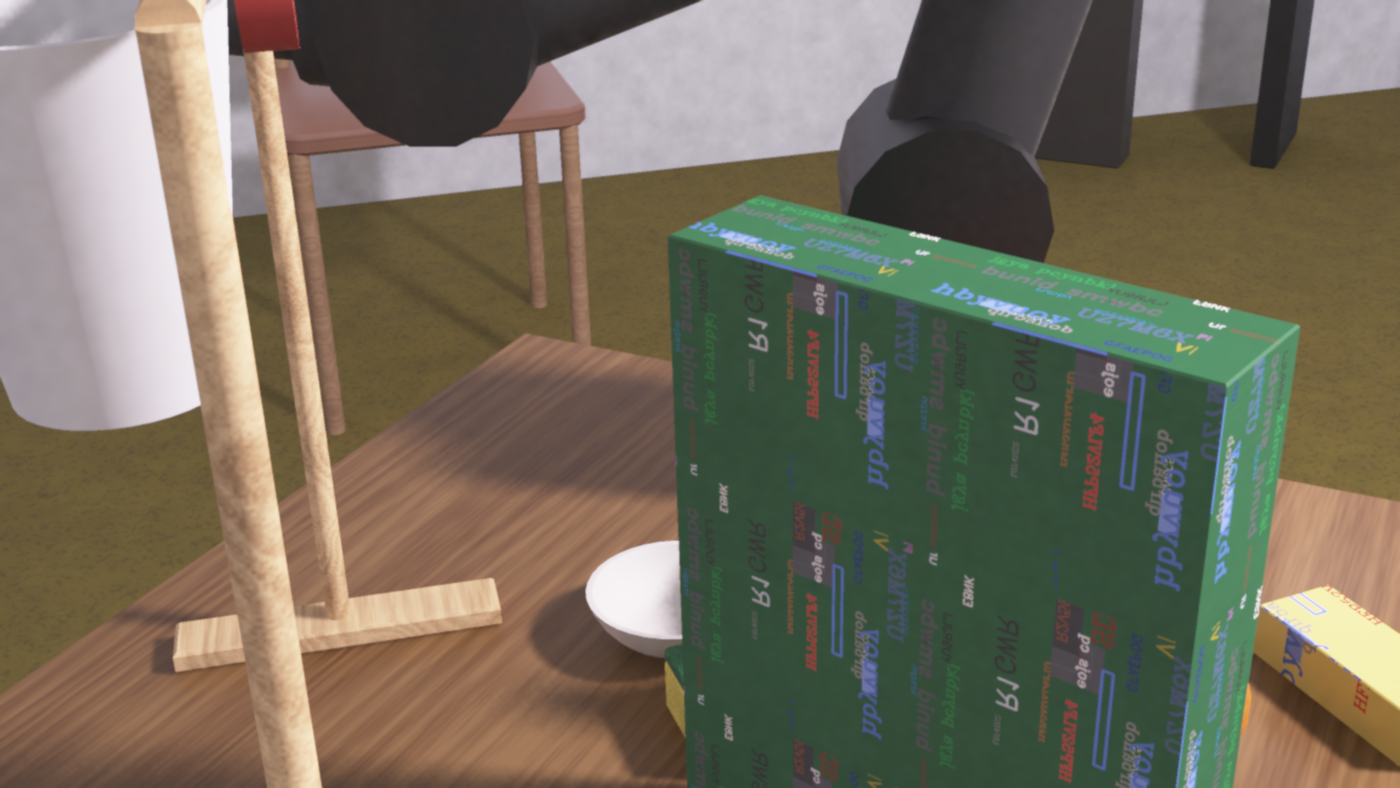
Seen from the camera, pixel (1026, 672) lies at a depth of 534 mm.
When pixel (123, 119) and pixel (851, 663) are compared by camera distance, the farther is pixel (851, 663).
Of pixel (223, 637) and pixel (750, 767), the more distant from the viewpoint is pixel (223, 637).
The depth of pixel (452, 337) is 2776 mm.
Seen from the camera, pixel (1073, 137) lies at a depth of 3497 mm.
distance from pixel (452, 337) to pixel (1026, 672) is roughly 2309 mm
